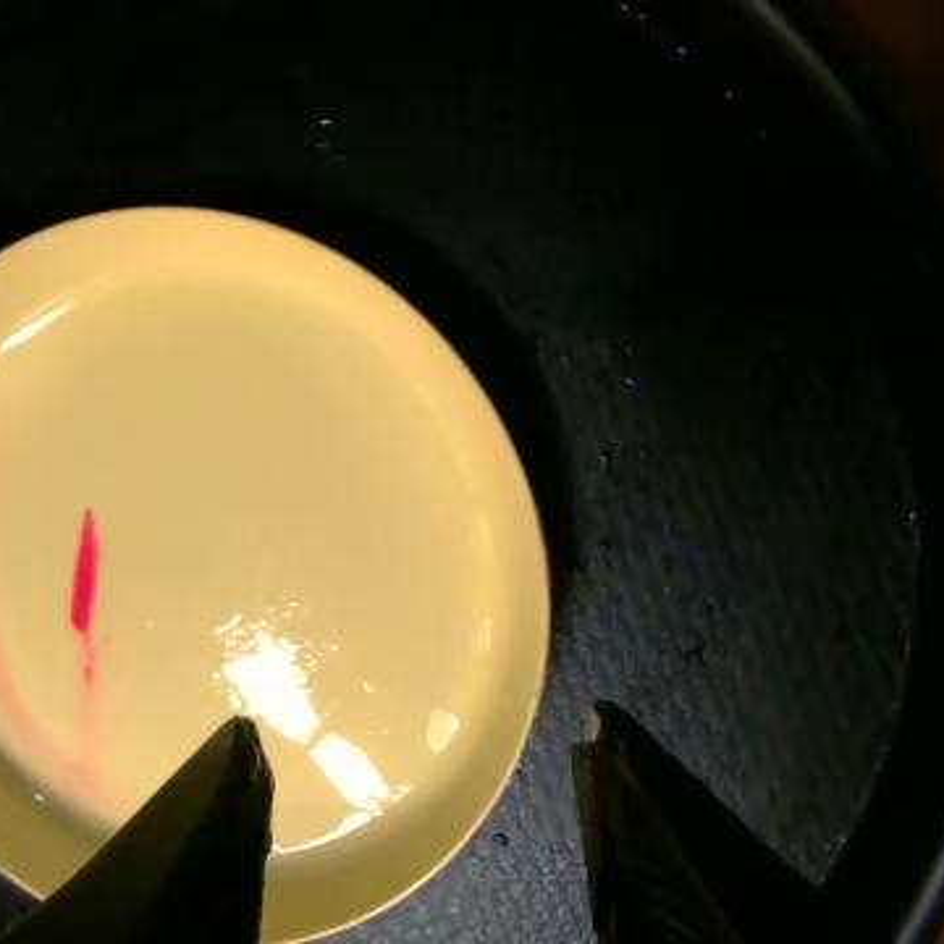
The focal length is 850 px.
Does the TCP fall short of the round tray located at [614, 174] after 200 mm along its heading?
nope

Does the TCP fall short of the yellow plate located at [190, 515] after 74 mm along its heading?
yep

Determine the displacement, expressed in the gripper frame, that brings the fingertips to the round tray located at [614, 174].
right 47 mm, up 52 mm and forward 130 mm

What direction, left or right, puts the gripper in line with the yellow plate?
left

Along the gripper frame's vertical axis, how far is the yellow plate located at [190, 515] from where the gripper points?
down 31 mm

